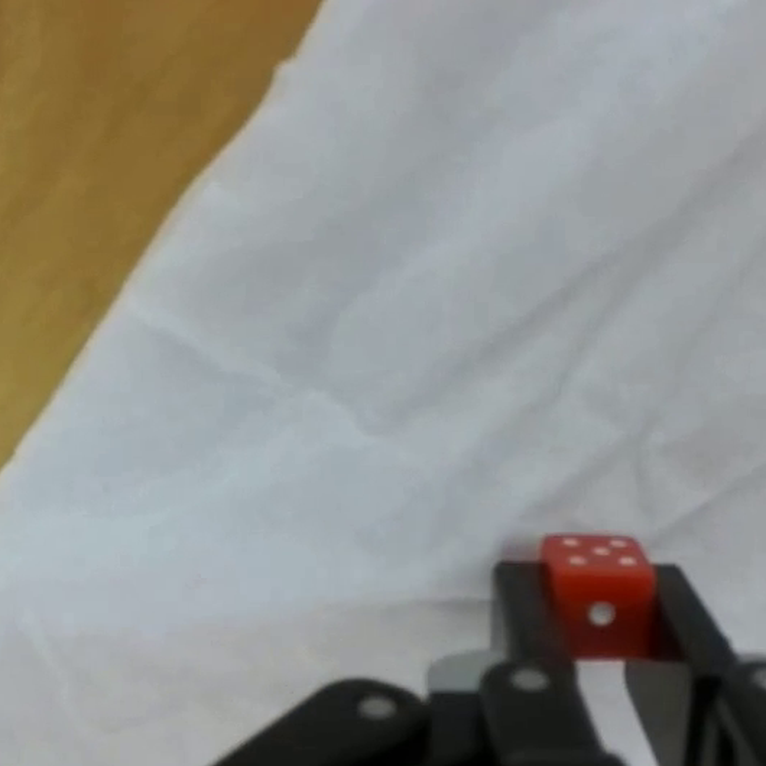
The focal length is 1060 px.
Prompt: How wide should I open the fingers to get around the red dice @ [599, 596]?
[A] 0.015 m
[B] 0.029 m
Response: A

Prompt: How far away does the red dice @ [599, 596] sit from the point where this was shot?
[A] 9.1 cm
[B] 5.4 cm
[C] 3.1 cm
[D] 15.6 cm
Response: D

